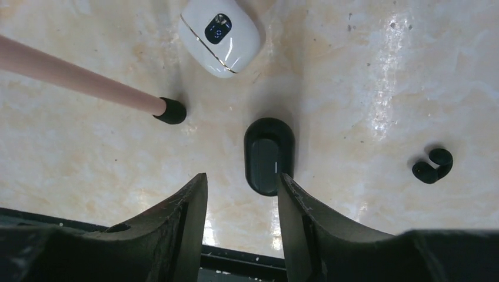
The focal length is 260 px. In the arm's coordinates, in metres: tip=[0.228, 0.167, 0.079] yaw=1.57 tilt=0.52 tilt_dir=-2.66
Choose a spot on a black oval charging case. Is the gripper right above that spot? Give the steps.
Black oval charging case: pixel (269, 136)
Going straight down, the gripper lands at: (258, 148)
Offset right in the picture ≈ 0.007 m
Offset up in the picture ≈ 0.009 m
Picture right, in the arm's axes = (cos(yaw), sin(yaw)) = (cos(1.57), sin(1.57)) = (0.001, 1.000)
Picture up, in the arm's axes = (-sin(yaw), cos(yaw)) = (-1.000, 0.001)
Move = offset right × picture right + offset up × picture up = 0.007 × (0.001, 1.000) + 0.009 × (-1.000, 0.001) = (-0.009, 0.007) m
Goal = tip + move = (0.228, 0.167) + (-0.009, 0.007) = (0.219, 0.174) m
Length of the move = √((-0.009)² + 0.007²) = 0.011 m
Lined up (within 0.02 m)? 0.011 < 0.02, so yes
